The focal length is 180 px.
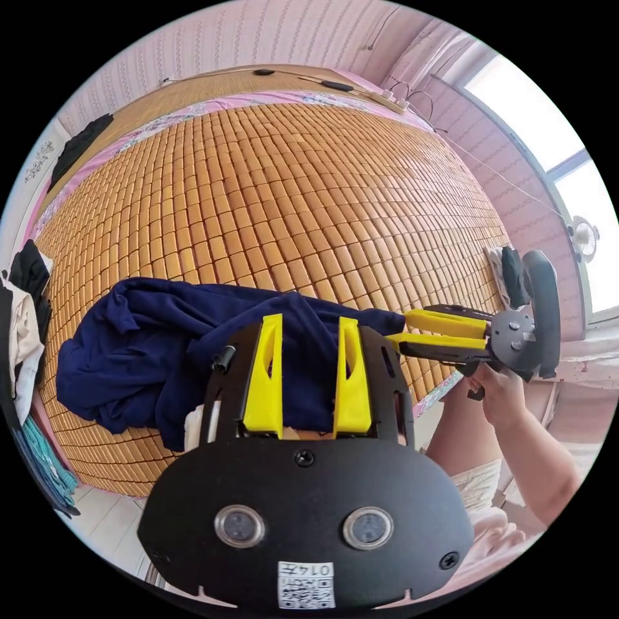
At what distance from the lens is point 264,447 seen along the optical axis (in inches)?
1.87

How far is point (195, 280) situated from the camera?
21.8 centimetres

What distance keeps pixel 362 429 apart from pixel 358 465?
17 mm

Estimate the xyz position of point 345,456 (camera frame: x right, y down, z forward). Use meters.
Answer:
(0.010, 0.043, 0.046)

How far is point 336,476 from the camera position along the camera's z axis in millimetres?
40

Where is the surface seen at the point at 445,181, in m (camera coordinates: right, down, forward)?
(0.486, -0.493, 0.449)

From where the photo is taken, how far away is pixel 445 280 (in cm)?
34.8

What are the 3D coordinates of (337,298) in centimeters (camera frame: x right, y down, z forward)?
(3.6, -2.6, 26.9)

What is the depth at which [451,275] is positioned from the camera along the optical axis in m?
0.358

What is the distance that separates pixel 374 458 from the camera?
0.045 meters

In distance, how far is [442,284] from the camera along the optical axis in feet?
1.121

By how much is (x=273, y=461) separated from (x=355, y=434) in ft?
0.105

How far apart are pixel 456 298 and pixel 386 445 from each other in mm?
443

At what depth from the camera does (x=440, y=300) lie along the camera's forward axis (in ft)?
1.087

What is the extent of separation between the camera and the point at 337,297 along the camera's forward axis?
10.60 inches
